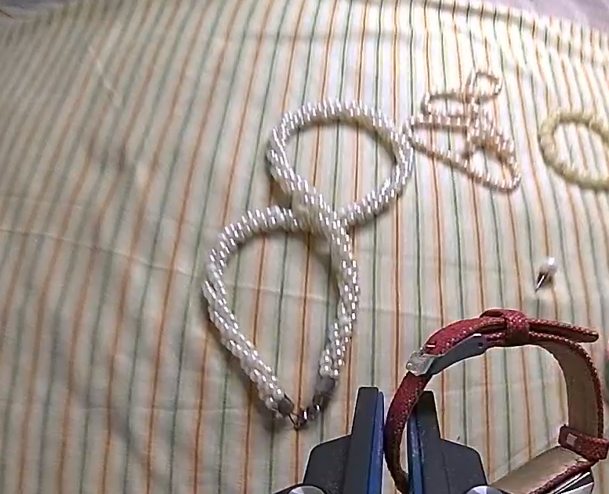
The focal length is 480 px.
Q1. Quick check: how far is the spot at pixel x=533, y=396 from the spot at pixel x=207, y=165, in millimeters? Tell me briefly.
A1. Looks like 175 mm.

Q2. The single small pearl pendant @ x=545, y=272 vs the red watch @ x=499, y=336: is the first one nearer the camera? Yes or no?
A2. no

Q3. In this picture, how far from the camera is the spot at pixel x=207, y=165, in millimeters? Tell me briefly.
A3. It's 216 mm away.

Q4. Seen from the camera, which is farther off, the spot at pixel x=533, y=396 or the spot at pixel x=578, y=18? Tell me briefly.
A4. It's the spot at pixel x=578, y=18.

